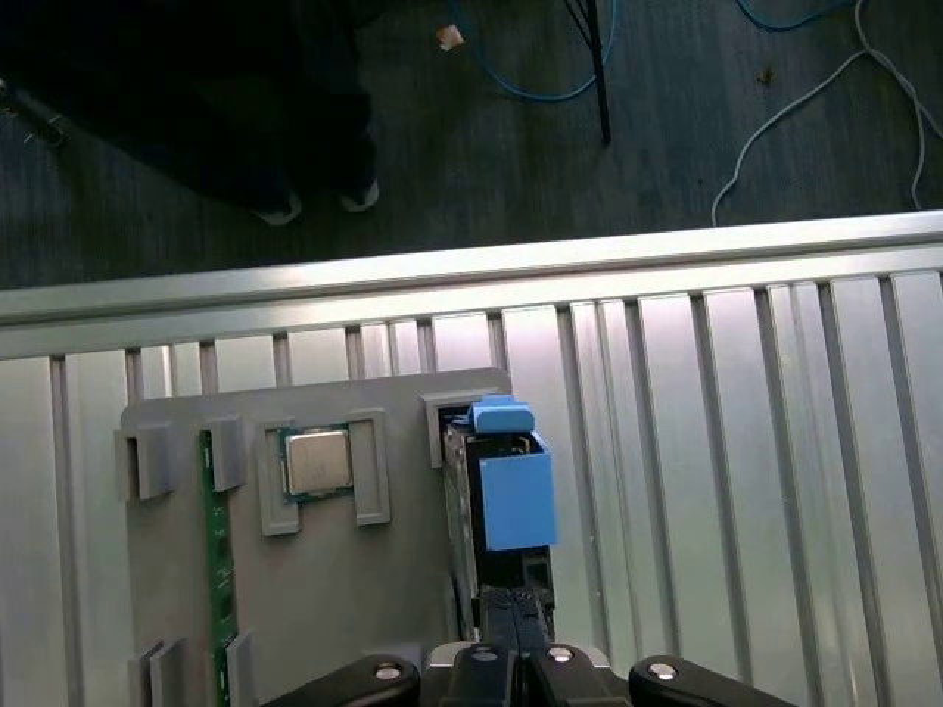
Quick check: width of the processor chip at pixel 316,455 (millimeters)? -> 31 mm
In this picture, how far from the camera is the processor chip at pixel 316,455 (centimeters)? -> 29.6 cm
